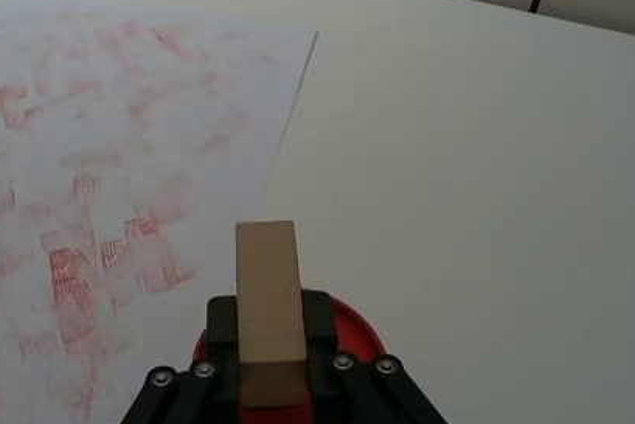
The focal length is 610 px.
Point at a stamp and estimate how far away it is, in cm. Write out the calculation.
Pixel: (270, 312)
Edge pixels: (265, 223), (275, 406)
Size in the image = sqrt((275 - 265)**2 + (406 - 223)**2) = 183 px
Actual size ~ 5.0 cm
Depth = focal length * actual size / size in the image = 610 * 5.0 / 183 = 16.7 cm
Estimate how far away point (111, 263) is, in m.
0.237
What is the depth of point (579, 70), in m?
0.351
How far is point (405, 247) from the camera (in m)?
0.247
